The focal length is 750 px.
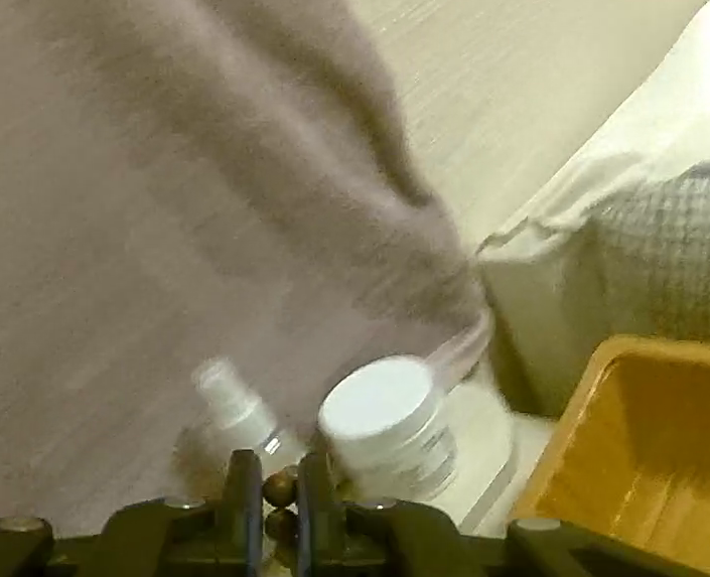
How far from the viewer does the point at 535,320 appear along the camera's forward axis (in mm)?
577

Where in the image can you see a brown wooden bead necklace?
(283,522)

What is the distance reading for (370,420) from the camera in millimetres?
378

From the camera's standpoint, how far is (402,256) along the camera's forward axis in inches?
17.51

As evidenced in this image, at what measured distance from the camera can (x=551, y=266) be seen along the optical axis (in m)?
0.538

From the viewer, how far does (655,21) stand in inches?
32.81

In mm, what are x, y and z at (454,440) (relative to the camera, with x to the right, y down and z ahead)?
(55, 82, 398)

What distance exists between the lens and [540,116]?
2.118 ft

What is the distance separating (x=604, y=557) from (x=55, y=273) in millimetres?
276

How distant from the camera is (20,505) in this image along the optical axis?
11.59 inches

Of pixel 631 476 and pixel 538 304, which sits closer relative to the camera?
pixel 631 476

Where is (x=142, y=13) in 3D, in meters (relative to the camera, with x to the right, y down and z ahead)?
(-0.097, -0.128, 0.321)

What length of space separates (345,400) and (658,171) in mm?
276

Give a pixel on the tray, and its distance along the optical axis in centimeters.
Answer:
(634, 453), 43.4 centimeters

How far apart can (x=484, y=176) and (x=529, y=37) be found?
15.3 centimetres

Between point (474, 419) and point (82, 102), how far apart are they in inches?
10.98

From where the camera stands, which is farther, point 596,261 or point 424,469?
point 596,261

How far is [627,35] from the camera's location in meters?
0.778

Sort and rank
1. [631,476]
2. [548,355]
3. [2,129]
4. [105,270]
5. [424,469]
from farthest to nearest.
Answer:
[548,355], [631,476], [424,469], [105,270], [2,129]
